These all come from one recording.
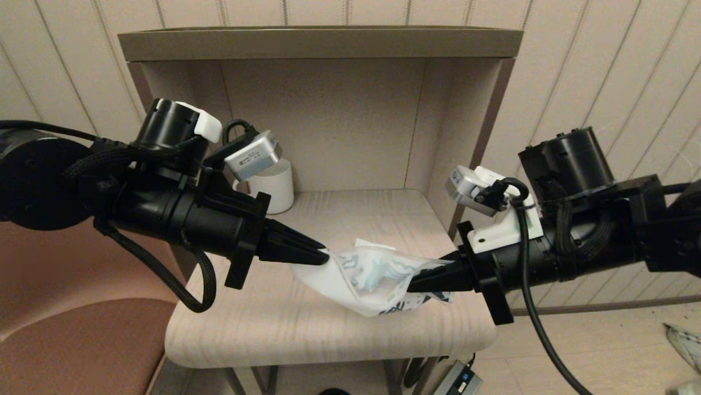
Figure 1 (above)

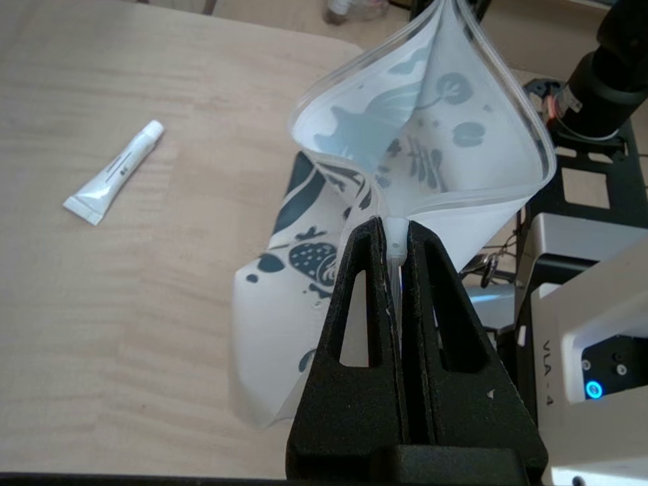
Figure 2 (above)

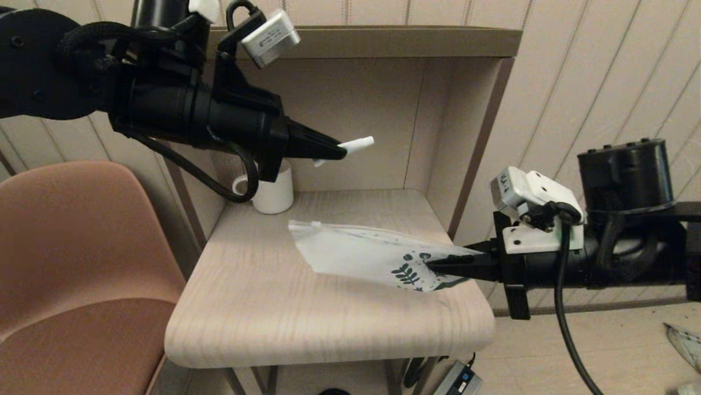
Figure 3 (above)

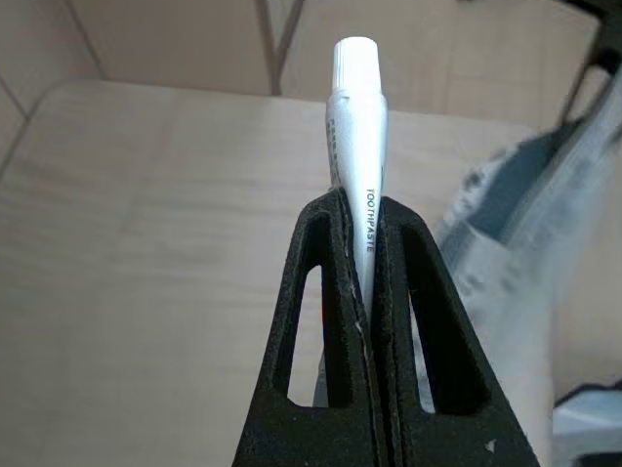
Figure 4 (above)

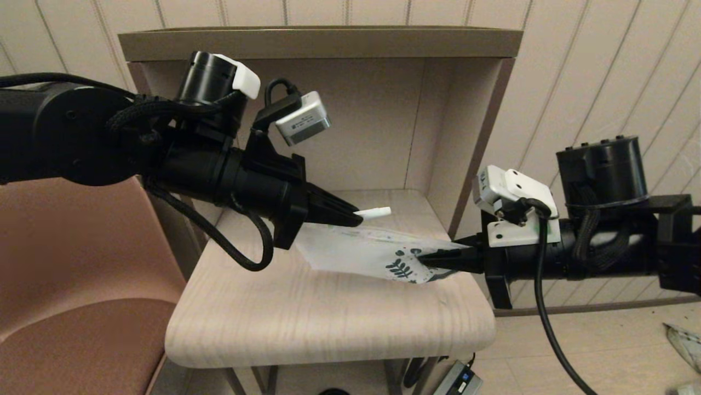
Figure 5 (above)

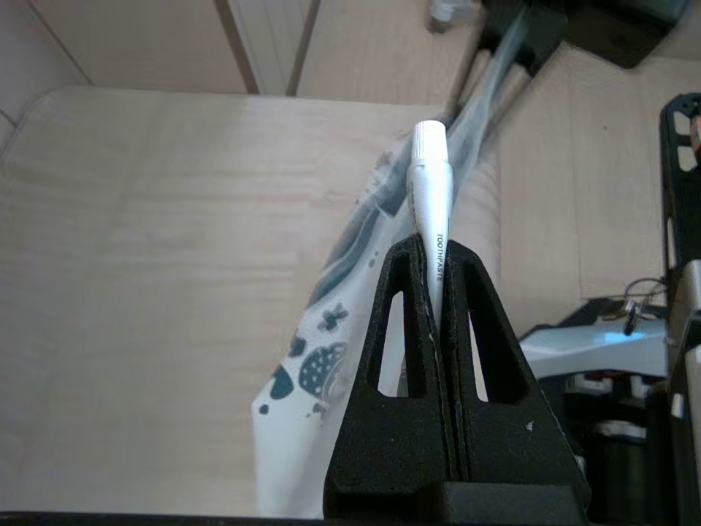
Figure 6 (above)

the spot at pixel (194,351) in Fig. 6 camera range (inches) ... 11.4
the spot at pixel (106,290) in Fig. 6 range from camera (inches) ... 12.3
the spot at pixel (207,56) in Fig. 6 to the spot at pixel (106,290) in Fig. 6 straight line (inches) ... 6.9
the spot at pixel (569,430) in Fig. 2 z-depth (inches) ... 13.7
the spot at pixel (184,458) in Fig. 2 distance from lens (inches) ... 8.3
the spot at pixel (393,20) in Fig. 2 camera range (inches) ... 60.2
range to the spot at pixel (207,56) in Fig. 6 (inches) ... 13.7
